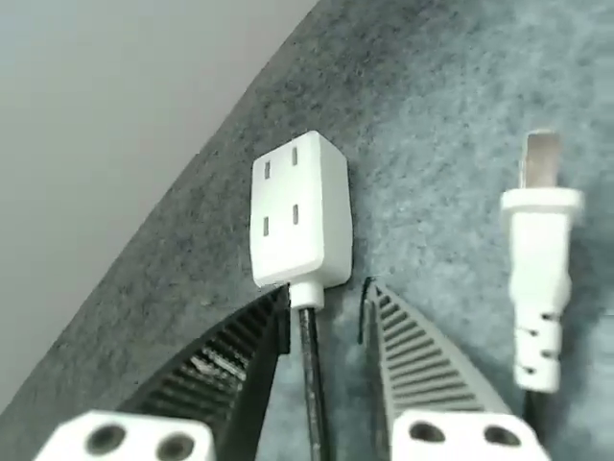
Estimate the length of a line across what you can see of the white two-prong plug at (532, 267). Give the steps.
Actual span ≈ 5.9 cm
Edges: (517, 384), (551, 132)
Span in pixels = sqrt((551 - 517)^2 + (384 - 132)^2) = 254 px
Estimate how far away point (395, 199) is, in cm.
13.6
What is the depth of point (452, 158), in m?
0.130
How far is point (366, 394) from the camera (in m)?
0.114
